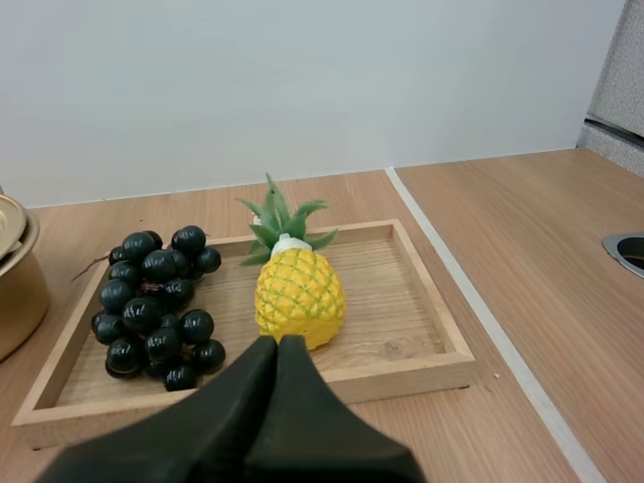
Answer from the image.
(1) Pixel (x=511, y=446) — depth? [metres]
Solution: Roughly 0.209 metres from the viewpoint.
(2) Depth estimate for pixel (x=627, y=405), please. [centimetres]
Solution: 22.5 centimetres or so.
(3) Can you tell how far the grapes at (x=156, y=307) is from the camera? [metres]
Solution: Looks like 0.235 metres.
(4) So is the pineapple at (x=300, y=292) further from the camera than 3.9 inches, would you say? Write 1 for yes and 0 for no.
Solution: 1
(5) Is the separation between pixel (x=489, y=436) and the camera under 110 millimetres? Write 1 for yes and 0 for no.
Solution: 0
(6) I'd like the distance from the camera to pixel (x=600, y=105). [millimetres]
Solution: It's about 481 millimetres away.
